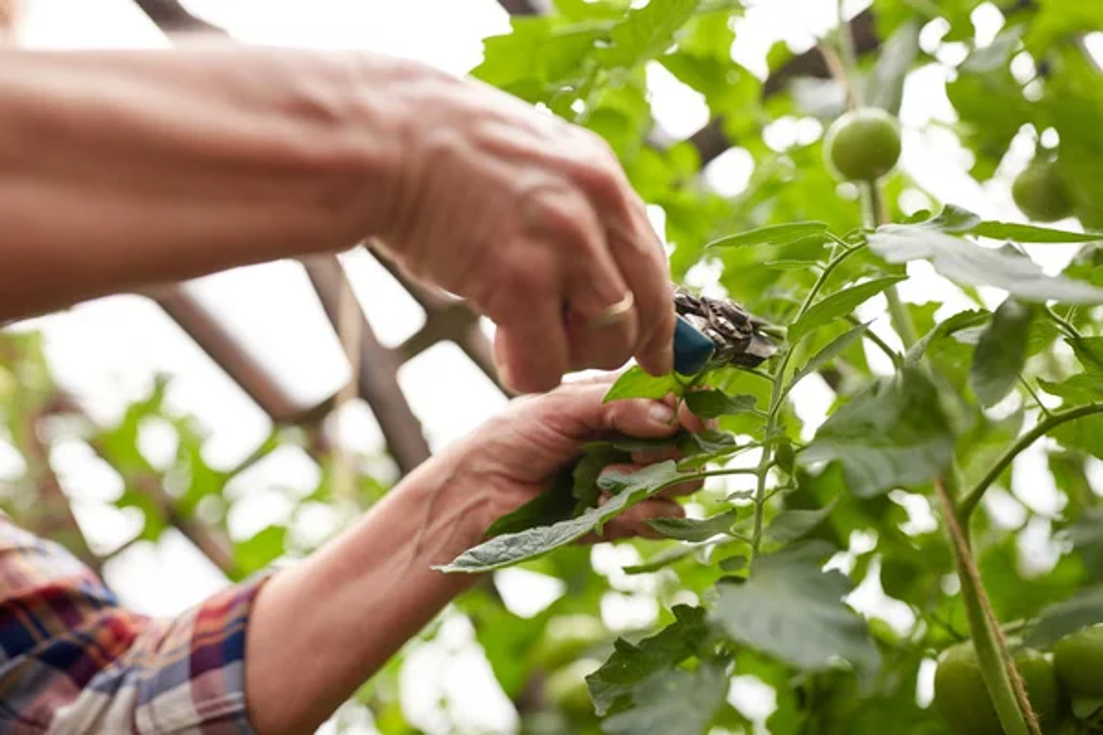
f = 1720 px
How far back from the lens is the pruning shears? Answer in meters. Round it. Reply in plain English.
The camera is separated from the pruning shears by 0.89 m.
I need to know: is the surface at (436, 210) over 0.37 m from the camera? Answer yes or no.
Yes
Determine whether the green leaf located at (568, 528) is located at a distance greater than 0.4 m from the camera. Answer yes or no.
Yes
